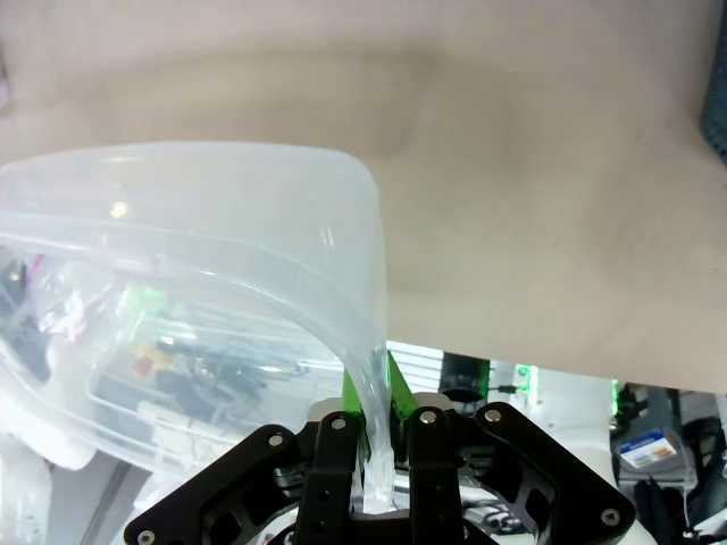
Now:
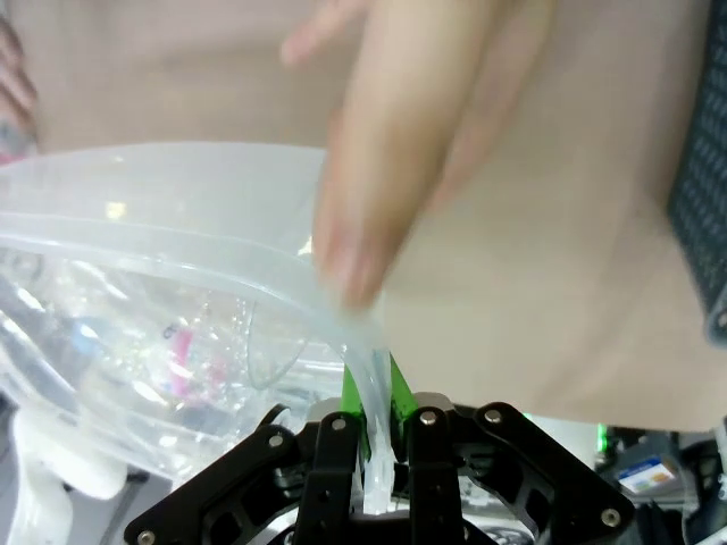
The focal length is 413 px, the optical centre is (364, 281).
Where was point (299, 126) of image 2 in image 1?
[281, 16]
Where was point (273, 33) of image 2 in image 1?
out of view
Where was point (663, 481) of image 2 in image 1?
[665, 457]
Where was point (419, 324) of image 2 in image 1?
[420, 254]
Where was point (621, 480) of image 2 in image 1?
[623, 455]
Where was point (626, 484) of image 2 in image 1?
[628, 458]
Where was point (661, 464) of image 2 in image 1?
[664, 439]
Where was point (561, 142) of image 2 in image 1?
[583, 30]
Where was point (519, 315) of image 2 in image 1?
[536, 241]
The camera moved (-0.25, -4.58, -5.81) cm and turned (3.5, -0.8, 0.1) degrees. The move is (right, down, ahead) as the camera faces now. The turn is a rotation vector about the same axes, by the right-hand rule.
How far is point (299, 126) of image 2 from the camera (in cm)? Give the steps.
In image 1: (281, 16)
Lens distortion: too large to triangulate
Depth ~ 31.2 cm
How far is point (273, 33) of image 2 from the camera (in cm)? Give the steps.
In image 1: out of view, so can't triangulate
Depth ~ 26.5 cm
